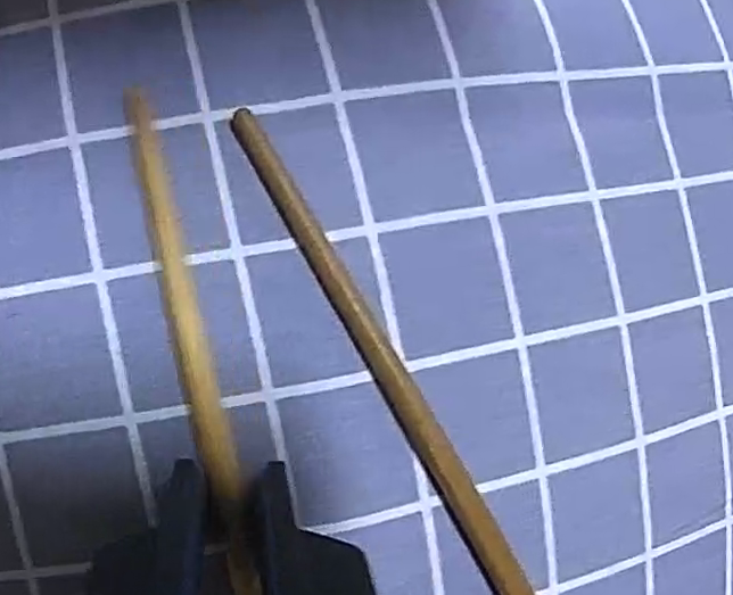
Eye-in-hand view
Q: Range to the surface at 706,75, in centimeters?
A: ~16.2cm
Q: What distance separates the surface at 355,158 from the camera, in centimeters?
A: ~13.7cm
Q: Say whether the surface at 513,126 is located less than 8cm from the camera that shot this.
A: Nope
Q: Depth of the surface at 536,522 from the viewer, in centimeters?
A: ~14.1cm
